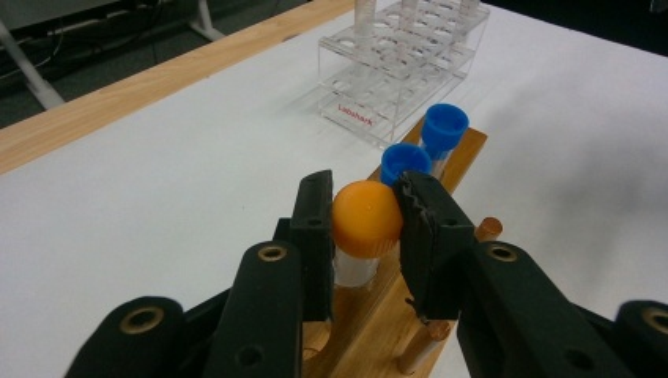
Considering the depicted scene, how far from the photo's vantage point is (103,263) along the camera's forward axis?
21.9cm

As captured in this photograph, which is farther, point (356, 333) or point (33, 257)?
point (33, 257)

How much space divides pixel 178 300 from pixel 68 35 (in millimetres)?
2057

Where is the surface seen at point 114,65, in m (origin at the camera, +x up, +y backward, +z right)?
(0.549, -1.501, -0.972)

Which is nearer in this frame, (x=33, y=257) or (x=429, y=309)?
(x=429, y=309)

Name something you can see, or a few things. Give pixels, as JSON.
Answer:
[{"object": "wooden rack", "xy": [371, 323]}, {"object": "clear tube", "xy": [364, 218]}]

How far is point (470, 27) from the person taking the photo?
302 mm

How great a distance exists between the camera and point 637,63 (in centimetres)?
40.2

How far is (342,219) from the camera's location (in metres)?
0.086

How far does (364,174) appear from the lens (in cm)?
27.7

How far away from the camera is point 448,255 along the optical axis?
0.066m

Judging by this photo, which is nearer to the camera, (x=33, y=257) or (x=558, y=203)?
(x=33, y=257)

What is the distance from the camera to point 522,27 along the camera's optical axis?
46.0cm

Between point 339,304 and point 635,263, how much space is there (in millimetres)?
231

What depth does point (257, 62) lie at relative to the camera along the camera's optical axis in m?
0.385

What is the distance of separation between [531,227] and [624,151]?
0.465 feet

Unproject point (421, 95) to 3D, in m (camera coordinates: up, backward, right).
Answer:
(0.092, -0.334, 0.086)

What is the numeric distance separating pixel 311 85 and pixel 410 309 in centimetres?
25.1
